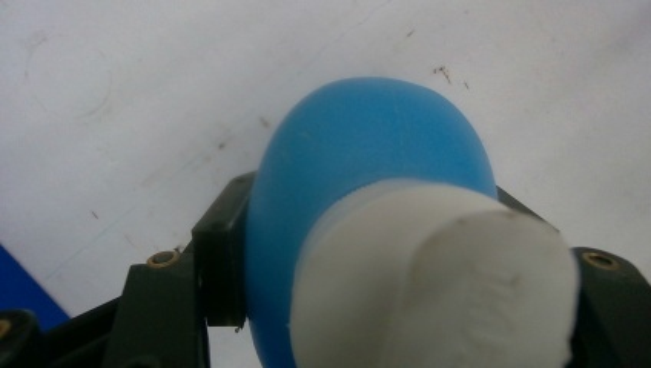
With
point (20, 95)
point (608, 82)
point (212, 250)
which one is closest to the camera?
point (212, 250)

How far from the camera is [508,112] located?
9.00 inches

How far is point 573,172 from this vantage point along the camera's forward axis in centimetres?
23.7

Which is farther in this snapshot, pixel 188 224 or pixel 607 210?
pixel 607 210

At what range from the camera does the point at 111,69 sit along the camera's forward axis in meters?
0.205

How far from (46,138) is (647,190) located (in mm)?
413

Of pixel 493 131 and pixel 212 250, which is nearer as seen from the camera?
pixel 212 250

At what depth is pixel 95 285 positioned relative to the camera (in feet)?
0.717

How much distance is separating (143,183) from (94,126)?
46mm

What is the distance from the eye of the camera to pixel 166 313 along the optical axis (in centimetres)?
6.1

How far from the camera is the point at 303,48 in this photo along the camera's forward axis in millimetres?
213

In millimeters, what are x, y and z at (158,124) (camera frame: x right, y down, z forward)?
(-106, -38, 211)

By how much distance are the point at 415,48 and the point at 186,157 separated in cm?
16.5

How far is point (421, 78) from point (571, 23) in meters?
0.112

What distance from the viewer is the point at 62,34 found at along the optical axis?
0.201 m

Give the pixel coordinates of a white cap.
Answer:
(369, 223)

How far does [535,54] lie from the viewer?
0.226m

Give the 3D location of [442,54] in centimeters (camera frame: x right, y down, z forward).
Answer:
(7.8, -8.7, 22.1)
